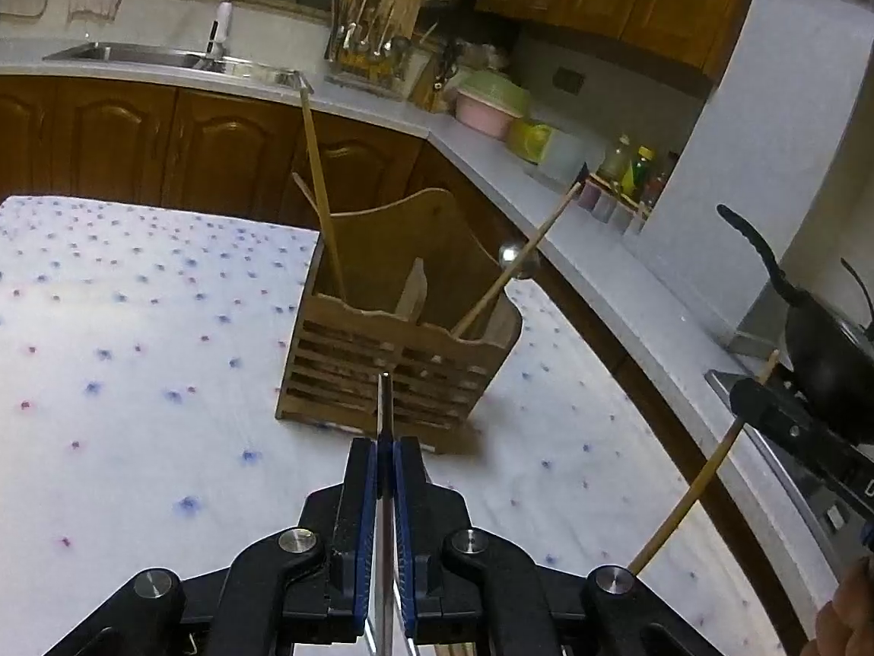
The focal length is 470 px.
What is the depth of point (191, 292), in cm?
43.2
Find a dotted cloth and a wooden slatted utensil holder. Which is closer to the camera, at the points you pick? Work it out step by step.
Dotted cloth: at (69, 424), depth ≈ 27.2 cm
Wooden slatted utensil holder: at (416, 269), depth ≈ 32.9 cm
Compare the depths: 27.2 < 32.9
Closer to the camera: dotted cloth
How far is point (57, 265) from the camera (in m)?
0.39
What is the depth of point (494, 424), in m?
0.43
